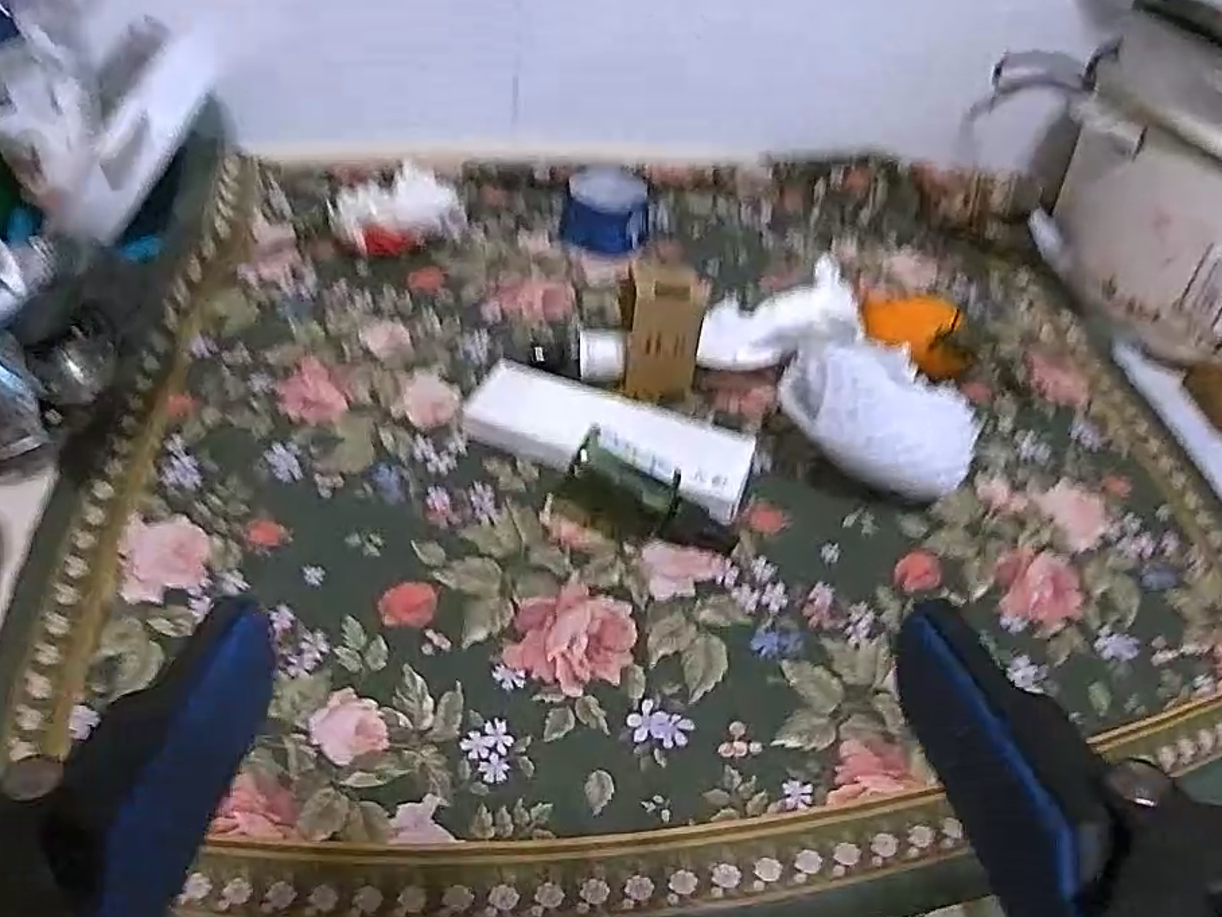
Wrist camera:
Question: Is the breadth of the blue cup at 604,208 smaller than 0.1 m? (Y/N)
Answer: Y

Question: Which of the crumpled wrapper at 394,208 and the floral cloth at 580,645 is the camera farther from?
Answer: The crumpled wrapper.

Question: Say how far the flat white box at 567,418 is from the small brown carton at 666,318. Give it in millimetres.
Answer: I get 78 mm.

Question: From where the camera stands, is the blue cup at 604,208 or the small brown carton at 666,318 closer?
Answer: the small brown carton

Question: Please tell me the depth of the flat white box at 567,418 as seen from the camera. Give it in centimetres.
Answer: Estimated at 45.6 cm.

